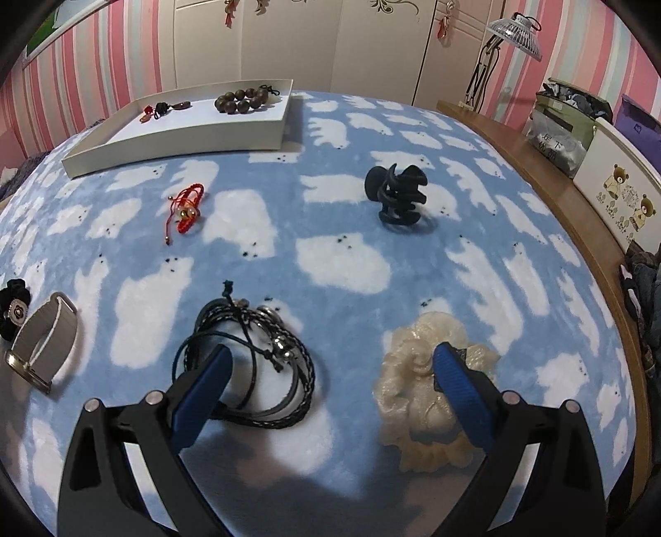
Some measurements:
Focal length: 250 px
**Question:** Compute the depth of the spot at (x=224, y=440) in camera coordinates. Give it in inches. Spell it out.
**Answer:** Four inches.

**Question:** How far from the camera would you say the spot at (x=336, y=351) is? Give it in inches. Spell it out.
**Answer:** Five inches.

**Question:** Need depth of the white tray at (x=178, y=136) from the camera. Give it in inches. Spell it out.
**Answer:** Eight inches.

**Question:** What depth does the camera see the cream scrunchie at (x=408, y=396) at? Give it in inches. Spell it out.
**Answer:** Four inches.

